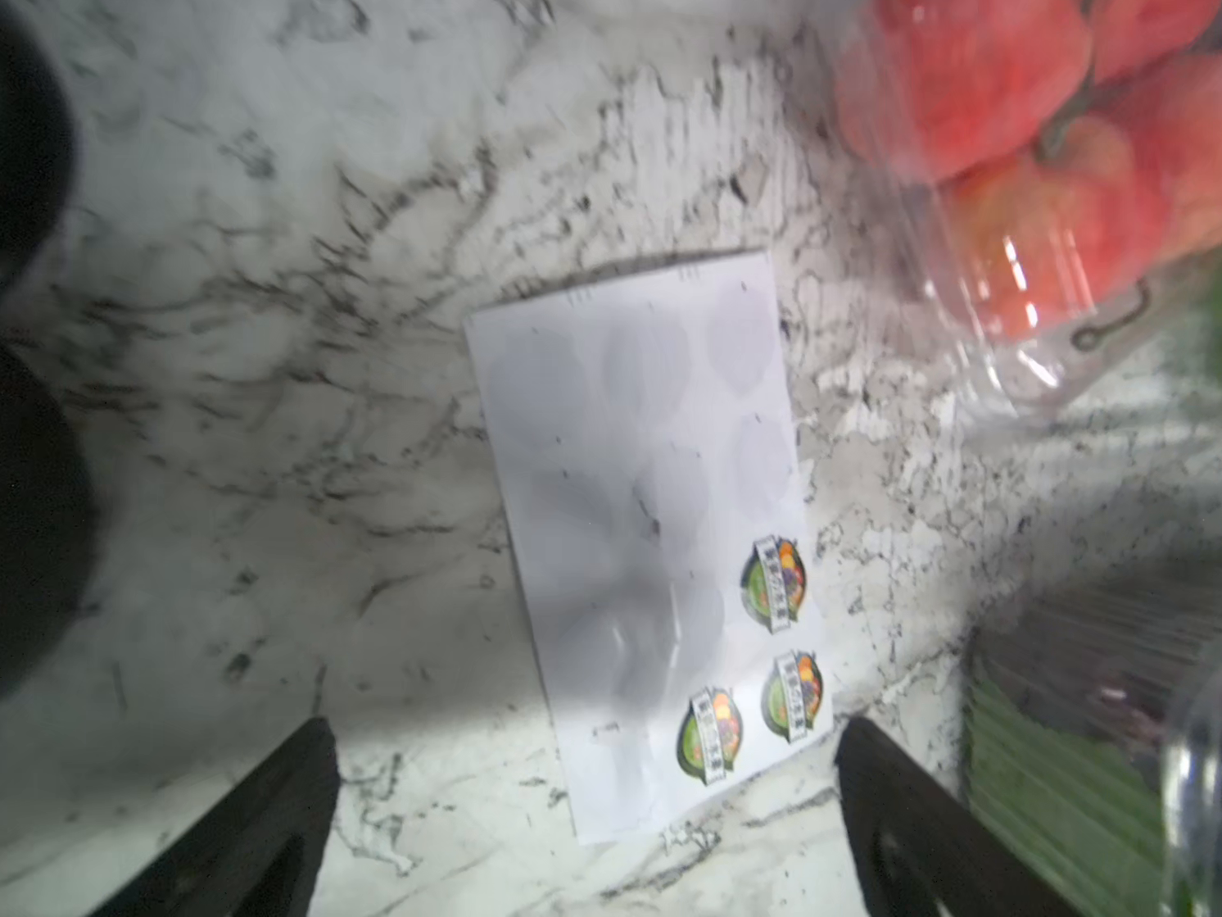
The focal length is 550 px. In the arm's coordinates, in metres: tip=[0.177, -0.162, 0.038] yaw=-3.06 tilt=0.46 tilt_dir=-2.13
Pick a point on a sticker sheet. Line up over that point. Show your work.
Sticker sheet: at (631, 375)
Where the gripper would land: (539, 662)
Error right in the picture ≈ 0.021 m
Error up in the picture ≈ 0.059 m
Picture right, in the arm's axes = (cos(yaw), sin(yaw)) = (cos(-3.06), sin(-3.06)) = (-0.997, -0.082)
Picture up, in the arm's axes = (-sin(yaw), cos(yaw)) = (0.082, -0.997)
Move = error right × picture right + error up × picture up = 0.021 × (-0.997, -0.082) + 0.059 × (0.082, -0.997) = (-0.016, -0.061) m
Goal = tip + move = (0.177, -0.162) + (-0.016, -0.061) = (0.161, -0.223) m
Distance to move = √((-0.016)² + (-0.061)²) = 0.063 m
Already lined up (within 0.02 m)? 0.063 ≥ 0.02, so no
